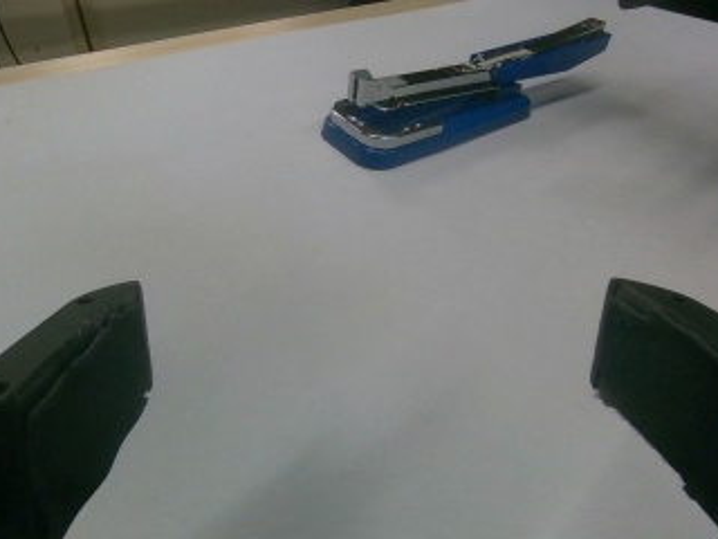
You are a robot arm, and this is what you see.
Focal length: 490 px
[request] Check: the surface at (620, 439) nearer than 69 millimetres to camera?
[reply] no
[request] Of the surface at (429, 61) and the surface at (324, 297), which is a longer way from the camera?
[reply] The surface at (429, 61) is further away.
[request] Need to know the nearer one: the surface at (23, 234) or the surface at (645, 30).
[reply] Pretty sure it's the surface at (23, 234).
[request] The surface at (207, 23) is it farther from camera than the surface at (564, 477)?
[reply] yes
